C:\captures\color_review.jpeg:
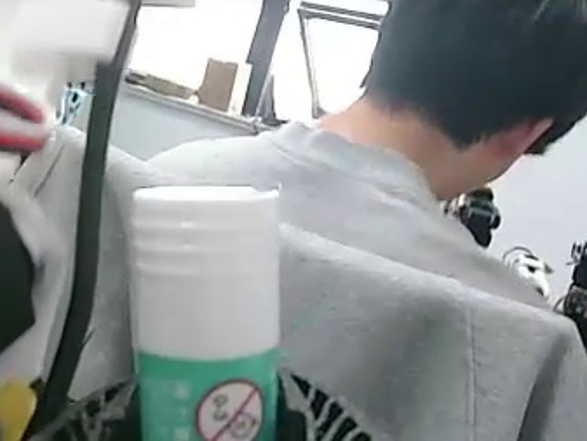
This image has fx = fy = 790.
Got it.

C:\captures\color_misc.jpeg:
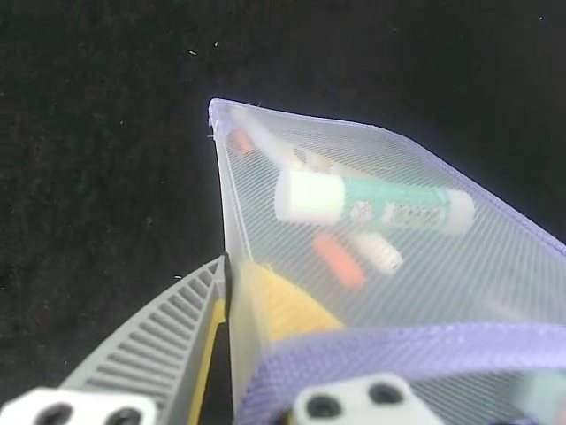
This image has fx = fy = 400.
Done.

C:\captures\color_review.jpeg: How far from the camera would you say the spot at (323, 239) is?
Maybe 0.501 m.
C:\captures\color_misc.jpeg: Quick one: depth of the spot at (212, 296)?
0.120 m from the camera.
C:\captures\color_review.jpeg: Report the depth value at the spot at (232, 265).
Approximately 0.116 m.
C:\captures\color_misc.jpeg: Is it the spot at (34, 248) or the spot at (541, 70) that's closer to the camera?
The spot at (34, 248) sits closer.
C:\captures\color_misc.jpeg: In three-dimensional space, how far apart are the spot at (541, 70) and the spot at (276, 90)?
Roughly 0.196 m.
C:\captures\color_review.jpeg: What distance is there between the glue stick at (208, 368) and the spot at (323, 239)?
Roughly 0.387 m in a straight line.
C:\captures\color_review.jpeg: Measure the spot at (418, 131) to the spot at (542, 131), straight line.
About 0.104 m, straight-line.
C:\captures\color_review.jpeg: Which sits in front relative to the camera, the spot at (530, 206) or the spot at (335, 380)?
The spot at (335, 380).
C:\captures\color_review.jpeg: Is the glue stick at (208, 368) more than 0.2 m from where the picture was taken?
no
